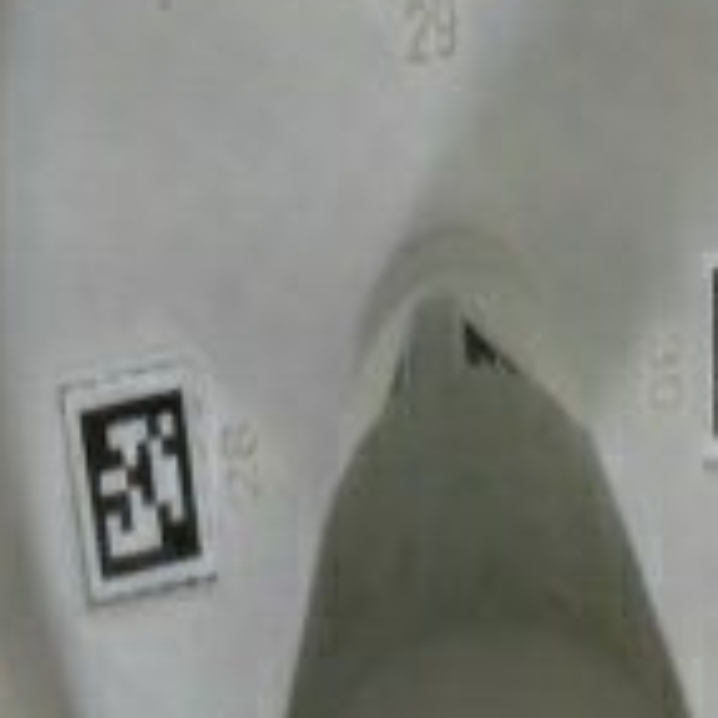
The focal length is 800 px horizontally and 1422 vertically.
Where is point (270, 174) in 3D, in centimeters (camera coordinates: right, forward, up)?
(-1.6, 15.3, 1.9)

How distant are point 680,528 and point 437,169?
65 mm

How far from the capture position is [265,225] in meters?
0.154

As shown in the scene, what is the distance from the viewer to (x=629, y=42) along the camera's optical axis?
14.6 cm

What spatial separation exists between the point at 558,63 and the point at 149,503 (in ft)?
0.305

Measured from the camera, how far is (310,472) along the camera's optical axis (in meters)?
0.160

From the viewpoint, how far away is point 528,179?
0.493 feet

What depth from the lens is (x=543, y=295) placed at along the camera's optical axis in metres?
0.153

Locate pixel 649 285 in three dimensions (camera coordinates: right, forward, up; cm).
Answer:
(5.7, 15.2, 0.8)

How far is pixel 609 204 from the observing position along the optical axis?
0.150 m

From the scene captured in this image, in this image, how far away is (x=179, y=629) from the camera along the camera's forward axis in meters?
0.166

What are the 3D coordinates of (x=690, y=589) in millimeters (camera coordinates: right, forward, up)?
(68, 160, -27)

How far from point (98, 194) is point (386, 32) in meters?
0.056

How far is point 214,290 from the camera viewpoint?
15.6cm

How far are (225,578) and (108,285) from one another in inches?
1.54

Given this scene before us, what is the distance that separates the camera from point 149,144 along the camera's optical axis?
153 millimetres
